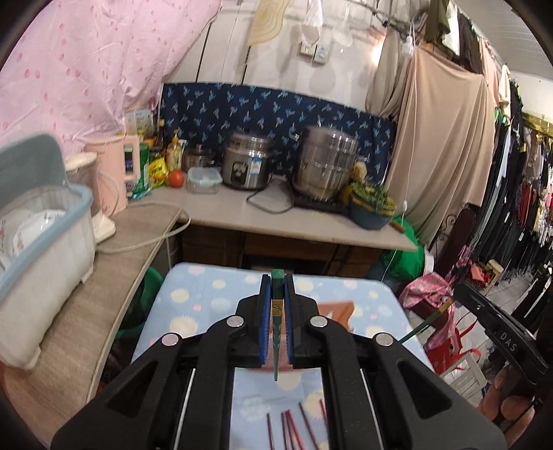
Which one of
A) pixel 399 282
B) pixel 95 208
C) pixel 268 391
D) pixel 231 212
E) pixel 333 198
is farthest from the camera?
pixel 399 282

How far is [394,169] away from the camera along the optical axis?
113.8 centimetres

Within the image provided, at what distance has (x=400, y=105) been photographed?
1026 millimetres

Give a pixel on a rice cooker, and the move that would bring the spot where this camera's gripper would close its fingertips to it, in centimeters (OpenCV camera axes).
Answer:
(247, 163), offset (-13.2, -30.9, 78.9)

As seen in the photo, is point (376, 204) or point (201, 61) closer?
point (376, 204)

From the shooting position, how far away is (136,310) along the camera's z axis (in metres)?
0.568

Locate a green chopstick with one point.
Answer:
(277, 332)

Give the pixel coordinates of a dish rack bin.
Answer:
(38, 242)

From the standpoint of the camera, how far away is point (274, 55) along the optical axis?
98.5 centimetres

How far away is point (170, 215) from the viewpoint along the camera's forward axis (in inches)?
24.78

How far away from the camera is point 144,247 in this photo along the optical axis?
47.2 cm

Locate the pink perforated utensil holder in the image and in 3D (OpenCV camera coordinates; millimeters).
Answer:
(337,310), at (111, 158, 359)

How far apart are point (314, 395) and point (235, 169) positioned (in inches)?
34.87

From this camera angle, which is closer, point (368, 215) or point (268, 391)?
point (268, 391)

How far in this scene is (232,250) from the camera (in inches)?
36.51

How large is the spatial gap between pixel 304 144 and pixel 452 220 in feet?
4.025

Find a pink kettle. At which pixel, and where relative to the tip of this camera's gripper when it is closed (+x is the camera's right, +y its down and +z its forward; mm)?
(114, 177), offset (-508, -183, 380)

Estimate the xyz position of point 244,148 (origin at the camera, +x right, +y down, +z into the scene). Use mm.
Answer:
(-145, -341, 905)

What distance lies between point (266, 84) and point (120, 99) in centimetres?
82.9

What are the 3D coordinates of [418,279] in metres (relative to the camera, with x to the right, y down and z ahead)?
(0.815, 0.316, 1.005)

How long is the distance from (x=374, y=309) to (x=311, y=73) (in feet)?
4.239

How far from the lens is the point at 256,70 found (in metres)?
1.024

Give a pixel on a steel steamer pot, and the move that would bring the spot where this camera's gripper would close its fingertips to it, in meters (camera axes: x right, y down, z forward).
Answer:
(328,168), offset (0.224, -0.277, 0.749)
